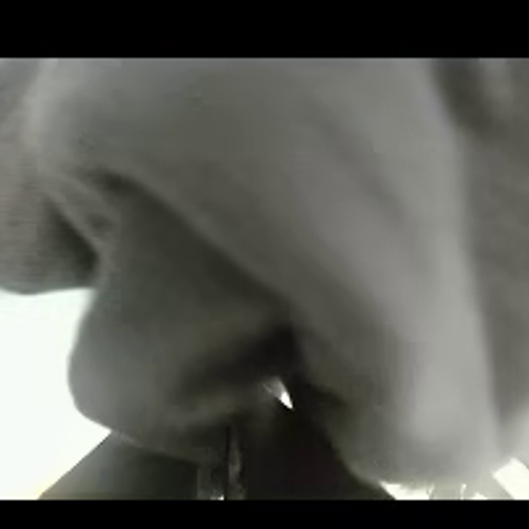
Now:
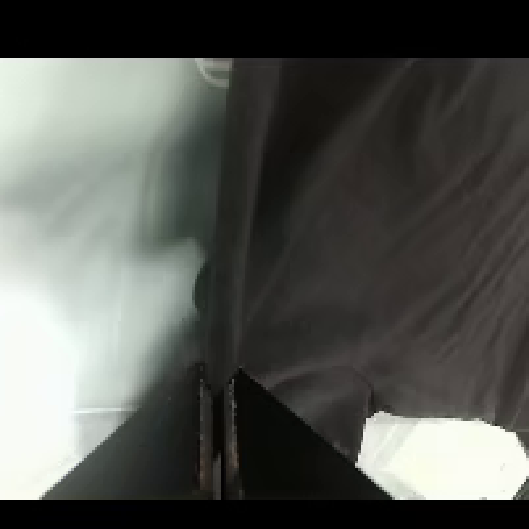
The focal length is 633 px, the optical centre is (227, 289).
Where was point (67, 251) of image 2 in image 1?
out of view
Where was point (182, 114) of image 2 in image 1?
out of view
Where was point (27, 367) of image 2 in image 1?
out of view
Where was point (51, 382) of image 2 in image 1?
out of view
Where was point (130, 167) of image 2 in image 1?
out of view
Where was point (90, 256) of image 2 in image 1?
out of view
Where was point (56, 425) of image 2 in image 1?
out of view
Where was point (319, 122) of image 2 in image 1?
out of view
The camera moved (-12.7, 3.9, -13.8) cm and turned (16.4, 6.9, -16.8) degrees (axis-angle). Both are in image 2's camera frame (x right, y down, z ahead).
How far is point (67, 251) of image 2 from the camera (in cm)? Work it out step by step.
Same point in image 1: out of view, so can't triangulate
Depth by eye ≈ 17.3 cm
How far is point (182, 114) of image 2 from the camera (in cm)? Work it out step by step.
Same point in image 1: out of view, so can't triangulate
Depth by eye ≈ 17.4 cm
